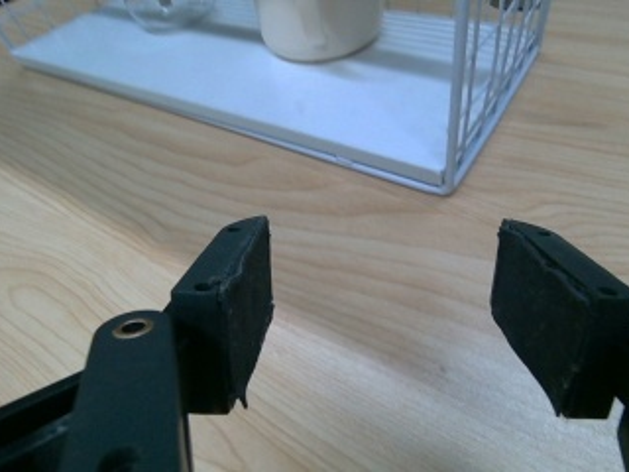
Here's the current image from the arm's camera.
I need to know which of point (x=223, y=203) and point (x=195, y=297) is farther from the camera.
point (x=223, y=203)
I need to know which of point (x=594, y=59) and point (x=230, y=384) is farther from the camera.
point (x=594, y=59)
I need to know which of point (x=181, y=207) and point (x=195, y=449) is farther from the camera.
point (x=181, y=207)
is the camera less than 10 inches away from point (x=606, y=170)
yes
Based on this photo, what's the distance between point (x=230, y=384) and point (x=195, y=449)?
roughly 3.6 inches
